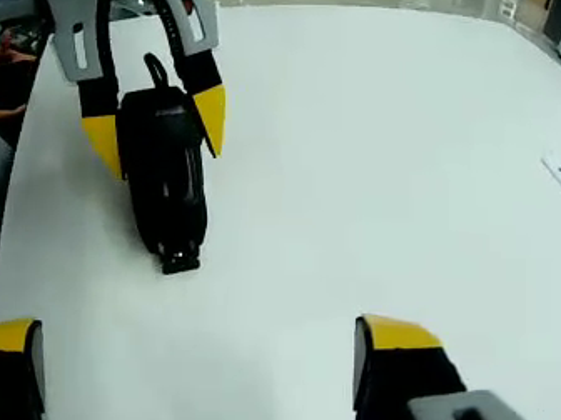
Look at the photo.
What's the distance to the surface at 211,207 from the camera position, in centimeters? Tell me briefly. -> The surface at 211,207 is at a depth of 24.7 cm.
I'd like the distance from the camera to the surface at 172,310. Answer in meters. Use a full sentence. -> In camera coordinates, the surface at 172,310 has a depth of 0.195 m.
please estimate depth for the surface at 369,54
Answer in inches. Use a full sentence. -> Looking through the camera, the surface at 369,54 is about 17.7 in away.
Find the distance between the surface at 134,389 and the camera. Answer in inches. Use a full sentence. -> The camera is separated from the surface at 134,389 by 6.3 in.
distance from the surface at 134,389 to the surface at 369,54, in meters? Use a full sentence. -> In the real scene, the surface at 134,389 and the surface at 369,54 are separated by 0.471 m, point to point.
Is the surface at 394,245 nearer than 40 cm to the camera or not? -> yes
